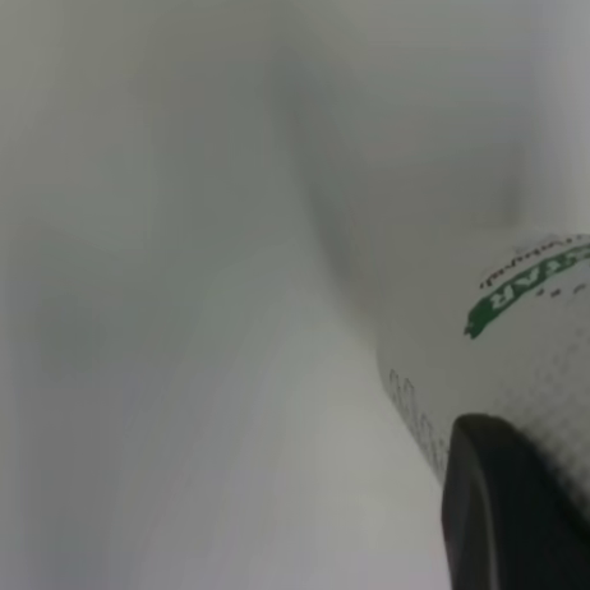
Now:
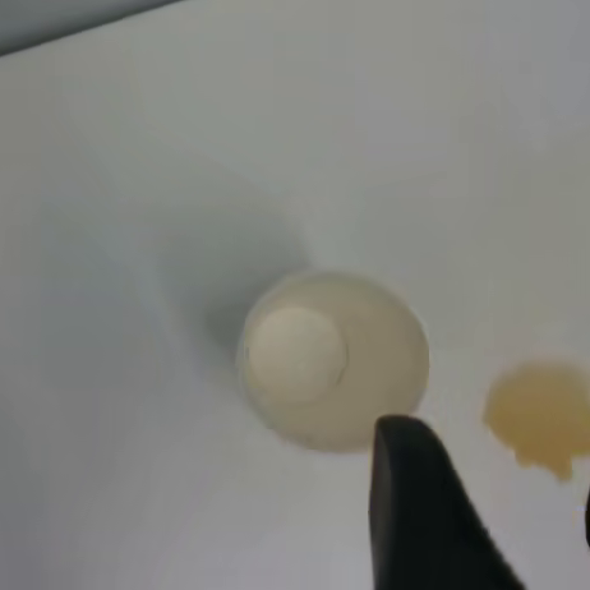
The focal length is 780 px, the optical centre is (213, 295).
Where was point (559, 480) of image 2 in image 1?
out of view
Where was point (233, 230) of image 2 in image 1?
[338, 46]
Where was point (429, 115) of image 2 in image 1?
out of view
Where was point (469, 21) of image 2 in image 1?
out of view
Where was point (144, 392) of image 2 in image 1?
[125, 317]
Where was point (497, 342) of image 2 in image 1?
out of view
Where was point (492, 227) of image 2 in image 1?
out of view
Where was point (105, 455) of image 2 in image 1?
[43, 407]
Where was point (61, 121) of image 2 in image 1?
out of view
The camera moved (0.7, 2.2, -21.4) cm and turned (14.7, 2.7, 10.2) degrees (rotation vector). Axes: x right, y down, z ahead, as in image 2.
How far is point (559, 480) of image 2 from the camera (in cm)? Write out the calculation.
In image 1: out of view, so can't triangulate
Depth by eye ≈ 48.3 cm
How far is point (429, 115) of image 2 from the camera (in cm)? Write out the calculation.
In image 1: out of view, so can't triangulate
Depth by eye ≈ 49.0 cm
